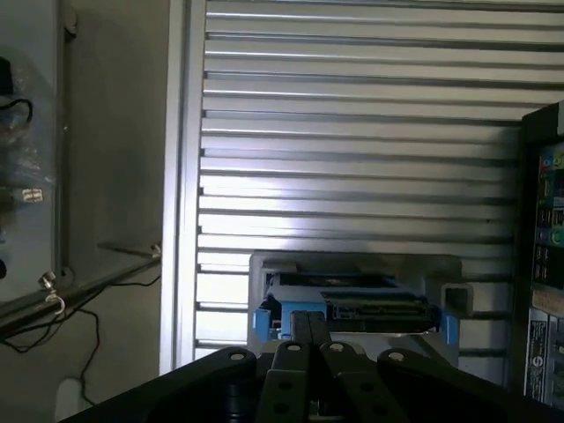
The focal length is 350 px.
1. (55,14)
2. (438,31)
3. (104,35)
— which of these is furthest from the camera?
(104,35)

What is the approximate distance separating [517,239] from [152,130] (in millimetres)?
1135

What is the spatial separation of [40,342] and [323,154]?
135.3cm

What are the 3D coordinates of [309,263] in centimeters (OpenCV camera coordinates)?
(2.9, 4.9, 35.5)

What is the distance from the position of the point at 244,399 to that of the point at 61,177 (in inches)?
48.90

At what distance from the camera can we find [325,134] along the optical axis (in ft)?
1.165

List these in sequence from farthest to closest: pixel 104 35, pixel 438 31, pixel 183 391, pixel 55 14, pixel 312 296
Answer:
pixel 104 35 > pixel 55 14 > pixel 438 31 > pixel 312 296 > pixel 183 391

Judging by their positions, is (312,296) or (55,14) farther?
(55,14)

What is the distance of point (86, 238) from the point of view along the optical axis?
1.203 m

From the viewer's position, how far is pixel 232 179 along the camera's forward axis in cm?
35.8

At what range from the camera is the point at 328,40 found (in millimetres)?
354

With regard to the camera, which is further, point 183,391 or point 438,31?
point 438,31

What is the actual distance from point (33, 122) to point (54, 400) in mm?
958

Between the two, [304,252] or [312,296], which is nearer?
[312,296]

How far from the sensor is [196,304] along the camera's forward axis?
1.191ft

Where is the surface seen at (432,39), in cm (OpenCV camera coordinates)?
(15.4, -18.0, 35.1)

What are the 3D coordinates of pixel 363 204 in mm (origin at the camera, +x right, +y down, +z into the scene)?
(84, -11, 355)

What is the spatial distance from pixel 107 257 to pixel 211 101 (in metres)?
1.032

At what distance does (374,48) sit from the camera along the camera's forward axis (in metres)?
0.352

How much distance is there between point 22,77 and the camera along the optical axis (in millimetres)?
1042

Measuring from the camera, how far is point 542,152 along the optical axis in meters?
0.329

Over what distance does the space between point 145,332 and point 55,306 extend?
0.854 metres

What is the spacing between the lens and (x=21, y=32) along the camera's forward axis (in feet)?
3.440
